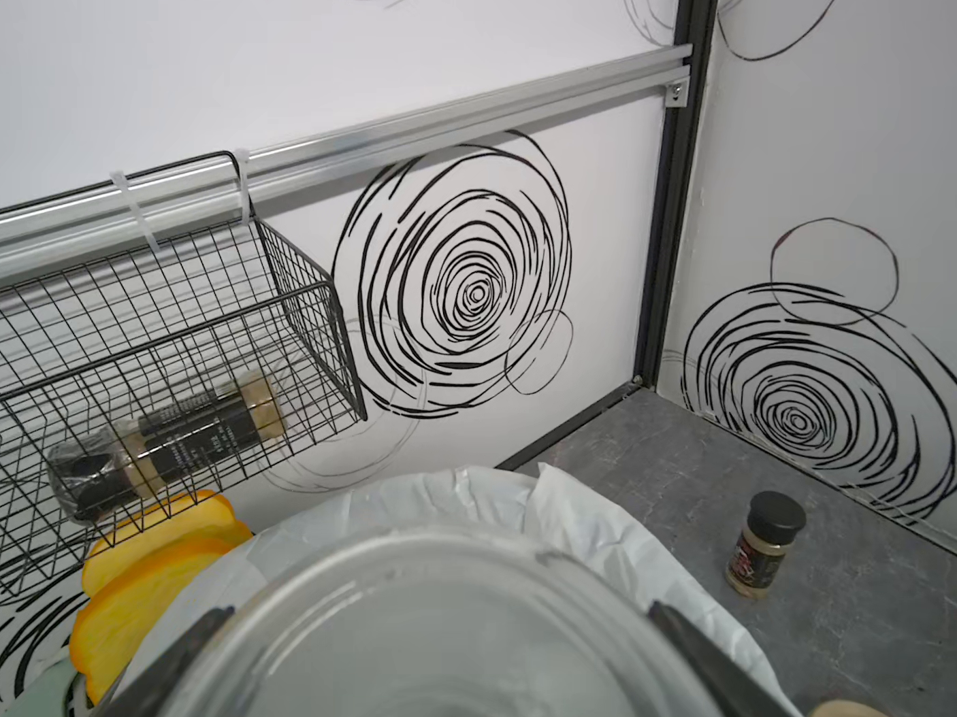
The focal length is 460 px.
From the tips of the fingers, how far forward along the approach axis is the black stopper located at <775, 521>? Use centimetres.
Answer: 23.6 cm
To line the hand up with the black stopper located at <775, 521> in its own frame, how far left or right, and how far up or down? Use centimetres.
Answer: right 29.7 cm, down 20.3 cm
